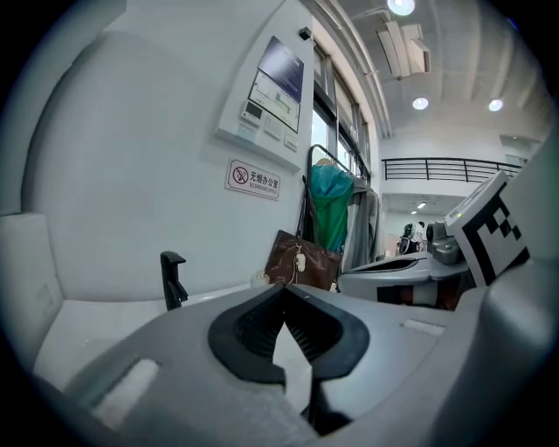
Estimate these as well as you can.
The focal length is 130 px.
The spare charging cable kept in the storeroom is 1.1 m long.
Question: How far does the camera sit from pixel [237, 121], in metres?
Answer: 0.372 meters

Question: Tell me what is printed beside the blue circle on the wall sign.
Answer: The circle is red, beside Chinese and English text.

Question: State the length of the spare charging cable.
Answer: The spare charging cable is 1.1 m long.

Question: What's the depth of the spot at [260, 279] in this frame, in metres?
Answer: 0.422 meters

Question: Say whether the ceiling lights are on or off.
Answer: The ceiling lights are on.

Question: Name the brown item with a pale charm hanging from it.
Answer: A handbag.

